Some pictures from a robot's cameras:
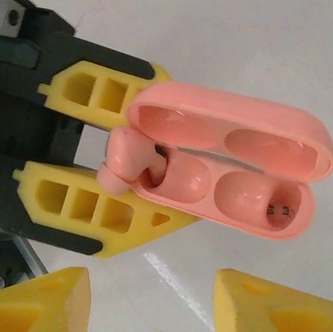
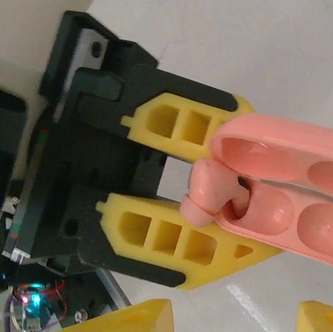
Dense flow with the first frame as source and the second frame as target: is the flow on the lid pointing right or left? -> right
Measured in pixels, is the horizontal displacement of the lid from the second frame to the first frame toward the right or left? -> left
